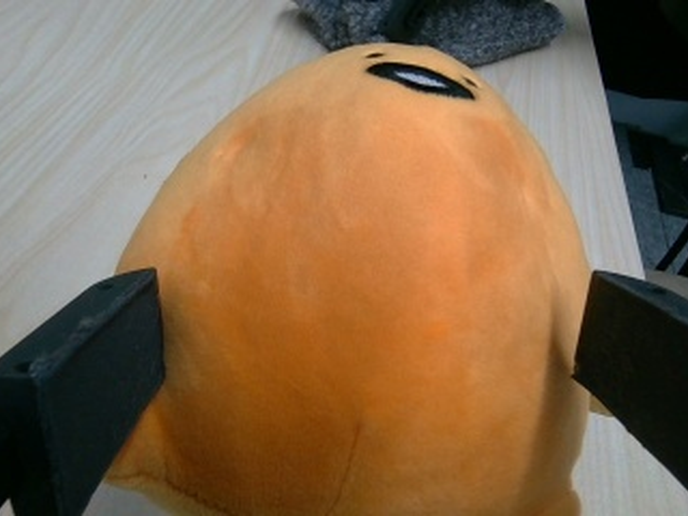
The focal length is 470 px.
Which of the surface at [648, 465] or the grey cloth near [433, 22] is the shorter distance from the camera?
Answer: The surface at [648, 465] is closest.
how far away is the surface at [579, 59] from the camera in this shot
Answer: About 32.8 cm.
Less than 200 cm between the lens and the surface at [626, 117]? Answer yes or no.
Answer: yes
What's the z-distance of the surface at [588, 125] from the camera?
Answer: Around 28.2 cm.
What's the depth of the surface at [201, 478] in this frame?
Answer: Looks like 9.2 cm.
